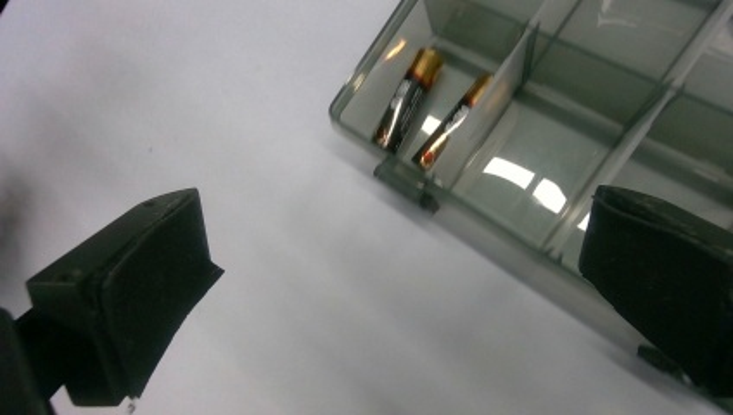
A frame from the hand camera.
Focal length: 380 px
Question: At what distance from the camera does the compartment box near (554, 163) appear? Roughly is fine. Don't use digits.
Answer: sixteen centimetres

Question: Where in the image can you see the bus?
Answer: bus not visible

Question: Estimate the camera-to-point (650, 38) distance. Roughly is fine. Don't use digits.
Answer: fifteen centimetres

